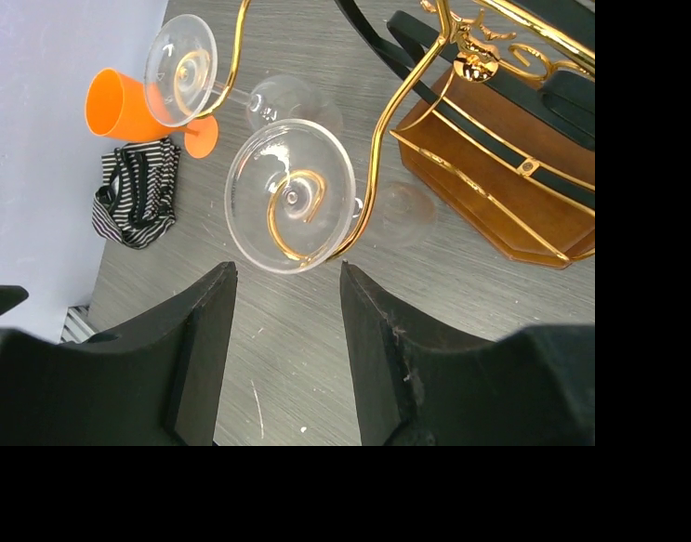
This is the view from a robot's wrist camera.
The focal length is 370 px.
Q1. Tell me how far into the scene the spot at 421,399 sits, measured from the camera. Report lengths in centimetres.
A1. Approx. 5.9 cm.

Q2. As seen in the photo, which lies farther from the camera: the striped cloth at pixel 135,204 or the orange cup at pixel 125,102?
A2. The striped cloth.

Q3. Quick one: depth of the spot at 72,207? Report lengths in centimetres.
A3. Approx. 70.4 cm.

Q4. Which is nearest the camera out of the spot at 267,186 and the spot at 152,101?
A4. The spot at 267,186.

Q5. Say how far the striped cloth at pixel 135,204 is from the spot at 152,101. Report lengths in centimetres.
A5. Approx. 44.5 cm.

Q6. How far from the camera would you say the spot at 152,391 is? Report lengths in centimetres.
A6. Approx. 6.3 cm.

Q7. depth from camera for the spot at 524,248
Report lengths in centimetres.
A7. Approx. 34.2 cm.

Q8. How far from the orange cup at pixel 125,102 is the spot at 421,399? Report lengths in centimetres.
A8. Approx. 46.8 cm.

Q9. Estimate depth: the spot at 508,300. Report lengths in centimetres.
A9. Approx. 35.9 cm.

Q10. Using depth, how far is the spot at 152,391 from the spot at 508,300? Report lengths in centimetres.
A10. Approx. 38.2 cm.

